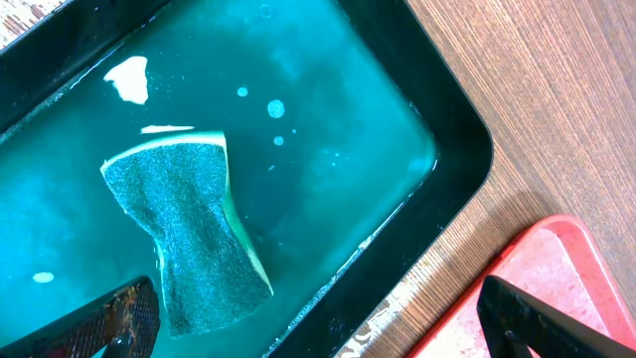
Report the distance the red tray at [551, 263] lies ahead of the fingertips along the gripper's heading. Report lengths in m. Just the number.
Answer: 0.139
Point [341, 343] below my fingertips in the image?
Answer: Yes
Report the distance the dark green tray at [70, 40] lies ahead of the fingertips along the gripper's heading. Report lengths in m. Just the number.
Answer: 0.071
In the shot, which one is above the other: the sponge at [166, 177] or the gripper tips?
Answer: The sponge at [166, 177]
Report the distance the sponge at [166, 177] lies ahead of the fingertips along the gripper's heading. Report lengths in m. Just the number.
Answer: 0.057
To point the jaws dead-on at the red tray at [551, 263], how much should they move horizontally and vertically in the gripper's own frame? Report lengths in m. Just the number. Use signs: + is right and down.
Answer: 0.195, 0.108
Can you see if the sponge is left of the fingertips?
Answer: Yes
